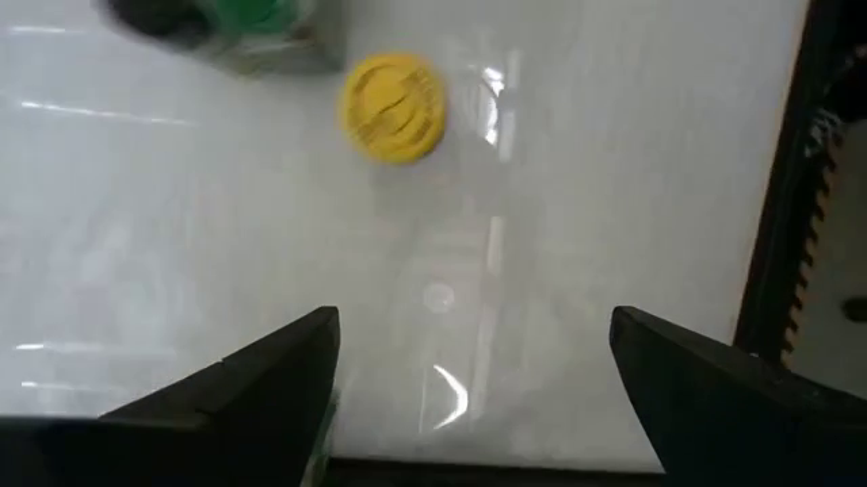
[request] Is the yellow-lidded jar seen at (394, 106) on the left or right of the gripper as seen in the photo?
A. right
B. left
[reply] B
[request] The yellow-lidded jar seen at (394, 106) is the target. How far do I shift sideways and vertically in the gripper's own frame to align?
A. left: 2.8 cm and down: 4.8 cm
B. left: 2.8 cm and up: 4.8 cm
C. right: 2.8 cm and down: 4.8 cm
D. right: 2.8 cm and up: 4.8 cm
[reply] B
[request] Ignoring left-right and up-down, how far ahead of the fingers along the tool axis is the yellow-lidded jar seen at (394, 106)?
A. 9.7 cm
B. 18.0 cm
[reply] A
